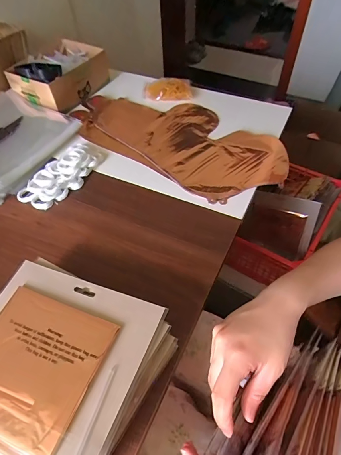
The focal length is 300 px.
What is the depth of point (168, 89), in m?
0.653
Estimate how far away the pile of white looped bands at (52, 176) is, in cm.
51.7
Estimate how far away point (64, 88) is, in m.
0.617
